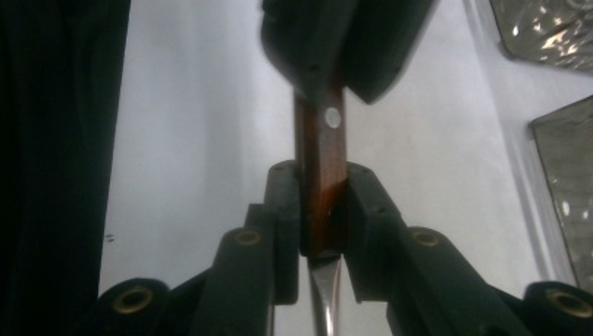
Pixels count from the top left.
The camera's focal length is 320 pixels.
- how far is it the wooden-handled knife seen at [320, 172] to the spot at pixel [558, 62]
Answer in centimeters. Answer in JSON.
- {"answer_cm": 26.5}
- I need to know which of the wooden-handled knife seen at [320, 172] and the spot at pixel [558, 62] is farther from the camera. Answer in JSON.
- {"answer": "spot at pixel [558, 62]"}
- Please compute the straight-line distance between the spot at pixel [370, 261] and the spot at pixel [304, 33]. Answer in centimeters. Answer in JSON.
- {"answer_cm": 5.2}
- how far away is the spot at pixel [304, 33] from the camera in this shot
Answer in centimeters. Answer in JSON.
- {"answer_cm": 6.9}
